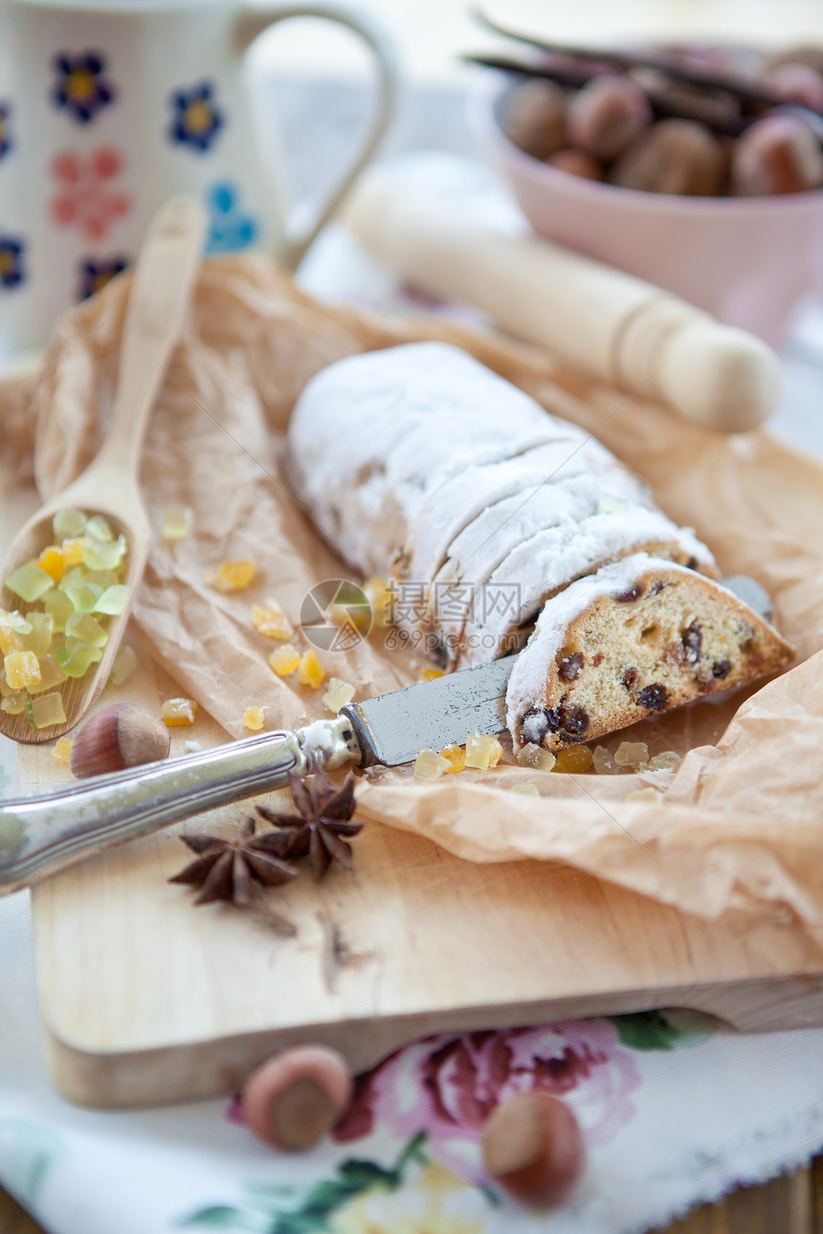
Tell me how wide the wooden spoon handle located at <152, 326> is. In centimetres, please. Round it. 2 cm.
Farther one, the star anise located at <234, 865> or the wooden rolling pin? The wooden rolling pin.
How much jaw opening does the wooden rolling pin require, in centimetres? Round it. 3 cm.
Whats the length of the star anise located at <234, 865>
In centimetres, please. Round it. 3 cm.
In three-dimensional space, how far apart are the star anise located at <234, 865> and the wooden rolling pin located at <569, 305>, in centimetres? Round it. 25 cm.
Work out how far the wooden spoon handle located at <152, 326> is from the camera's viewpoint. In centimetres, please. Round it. 53 cm.
